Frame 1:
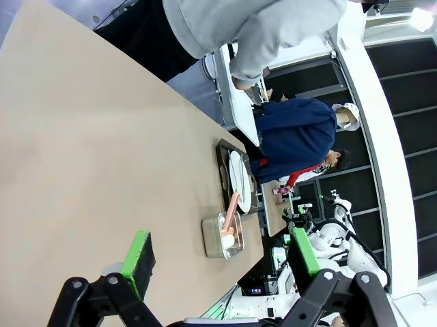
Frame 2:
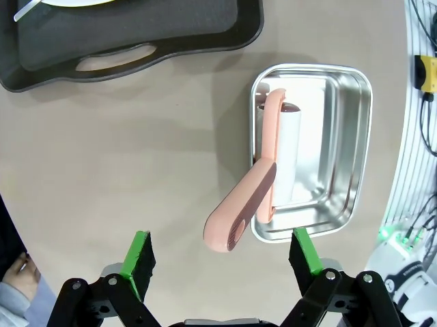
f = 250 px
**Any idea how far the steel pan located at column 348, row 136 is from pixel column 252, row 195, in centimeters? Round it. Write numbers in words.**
fifteen centimetres

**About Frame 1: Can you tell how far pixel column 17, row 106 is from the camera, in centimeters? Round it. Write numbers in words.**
twenty-three centimetres

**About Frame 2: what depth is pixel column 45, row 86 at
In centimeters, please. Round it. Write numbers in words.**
twenty-two centimetres

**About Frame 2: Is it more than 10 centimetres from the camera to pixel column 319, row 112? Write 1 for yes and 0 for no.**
1

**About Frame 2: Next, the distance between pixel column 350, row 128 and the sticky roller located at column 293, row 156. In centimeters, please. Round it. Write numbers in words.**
eight centimetres

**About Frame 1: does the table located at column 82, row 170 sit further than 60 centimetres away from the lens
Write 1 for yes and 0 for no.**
0

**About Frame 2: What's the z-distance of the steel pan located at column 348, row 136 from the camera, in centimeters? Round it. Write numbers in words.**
twenty-five centimetres

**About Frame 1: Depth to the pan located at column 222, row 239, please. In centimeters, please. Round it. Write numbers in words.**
sixty-five centimetres

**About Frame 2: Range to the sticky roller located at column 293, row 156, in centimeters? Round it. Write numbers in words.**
twenty-three centimetres

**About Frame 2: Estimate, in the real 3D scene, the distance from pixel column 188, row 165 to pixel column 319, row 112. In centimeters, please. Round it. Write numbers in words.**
sixteen centimetres

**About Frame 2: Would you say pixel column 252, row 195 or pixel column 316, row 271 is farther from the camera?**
pixel column 252, row 195

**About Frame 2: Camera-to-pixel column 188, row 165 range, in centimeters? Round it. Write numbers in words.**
twenty-eight centimetres

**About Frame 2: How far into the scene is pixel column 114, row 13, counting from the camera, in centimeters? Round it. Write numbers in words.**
twenty centimetres

